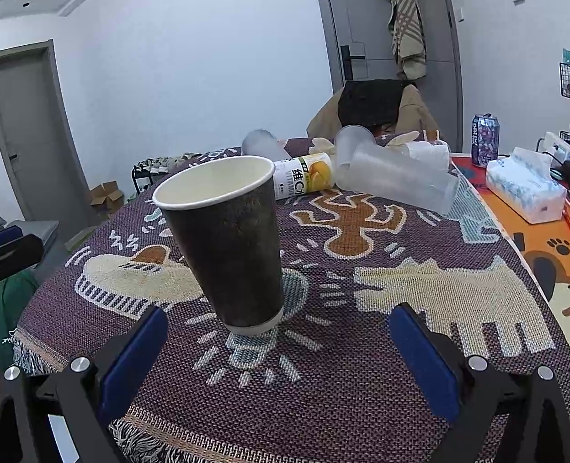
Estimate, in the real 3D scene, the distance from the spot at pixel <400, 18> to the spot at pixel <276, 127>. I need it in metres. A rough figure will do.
Approximately 1.14 m

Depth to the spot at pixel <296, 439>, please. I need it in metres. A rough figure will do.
Approximately 0.15 m

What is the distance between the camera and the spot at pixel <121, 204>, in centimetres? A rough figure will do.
Approximately 245 cm

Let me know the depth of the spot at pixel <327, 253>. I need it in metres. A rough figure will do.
Approximately 0.32 m

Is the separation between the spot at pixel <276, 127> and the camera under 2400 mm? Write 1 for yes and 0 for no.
1

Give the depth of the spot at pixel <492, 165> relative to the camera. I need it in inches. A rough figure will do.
Approximately 15 in

